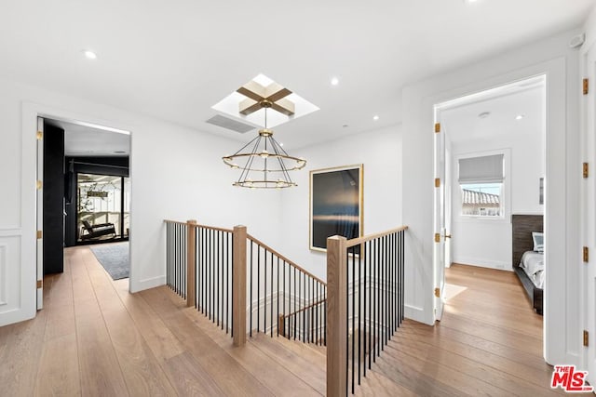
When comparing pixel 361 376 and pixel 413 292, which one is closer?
pixel 361 376

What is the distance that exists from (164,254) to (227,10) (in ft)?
11.2

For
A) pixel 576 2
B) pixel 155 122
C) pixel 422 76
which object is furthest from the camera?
pixel 155 122

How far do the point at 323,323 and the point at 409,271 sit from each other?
9.64 feet

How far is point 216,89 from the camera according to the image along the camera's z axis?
2639 mm

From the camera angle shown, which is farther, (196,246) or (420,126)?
(196,246)

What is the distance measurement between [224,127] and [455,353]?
164 inches

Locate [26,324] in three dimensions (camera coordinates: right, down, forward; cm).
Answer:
(-289, 135, 238)

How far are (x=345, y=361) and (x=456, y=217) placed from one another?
16.4 feet

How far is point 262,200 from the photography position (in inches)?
205

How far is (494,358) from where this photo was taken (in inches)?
72.7

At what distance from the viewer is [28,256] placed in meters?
2.58

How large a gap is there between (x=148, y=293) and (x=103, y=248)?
449 cm

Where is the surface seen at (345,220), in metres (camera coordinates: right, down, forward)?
(0.96, 0.45, 4.50)

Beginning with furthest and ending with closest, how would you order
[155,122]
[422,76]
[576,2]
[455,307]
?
[155,122] → [455,307] → [422,76] → [576,2]

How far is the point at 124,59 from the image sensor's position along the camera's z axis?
6.89 ft

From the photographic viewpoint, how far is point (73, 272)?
4.14 metres

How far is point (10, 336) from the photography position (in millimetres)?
2172

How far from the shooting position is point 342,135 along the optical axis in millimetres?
4375

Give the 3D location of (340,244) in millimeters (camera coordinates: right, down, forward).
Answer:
(256, 276, 1351)

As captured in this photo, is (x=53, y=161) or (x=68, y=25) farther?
(x=53, y=161)

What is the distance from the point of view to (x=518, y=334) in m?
2.19

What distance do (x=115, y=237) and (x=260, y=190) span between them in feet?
19.8
